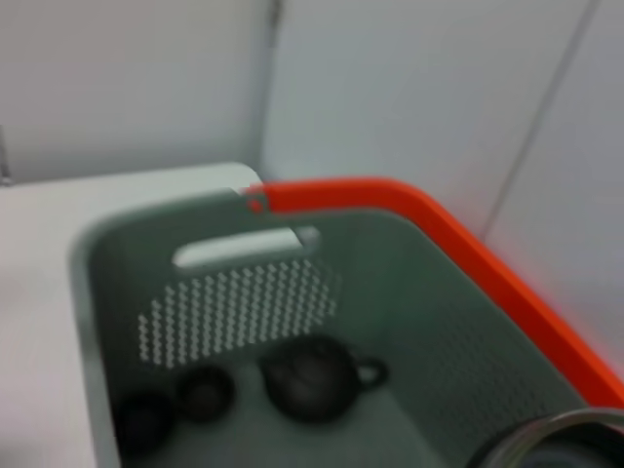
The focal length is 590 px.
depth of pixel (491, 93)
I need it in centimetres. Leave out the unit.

39.7

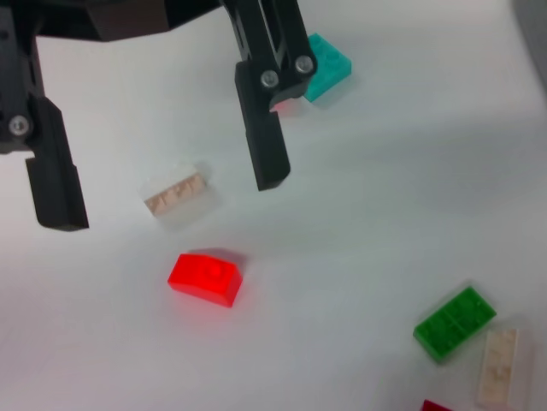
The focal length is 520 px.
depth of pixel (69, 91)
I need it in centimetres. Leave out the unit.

31.9

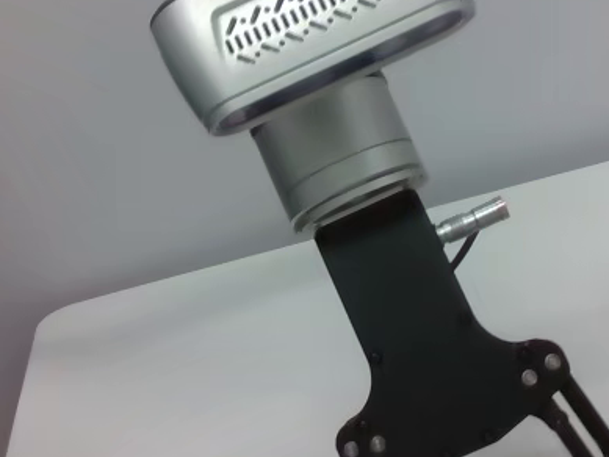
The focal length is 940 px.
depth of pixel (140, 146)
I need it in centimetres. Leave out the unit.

75.8

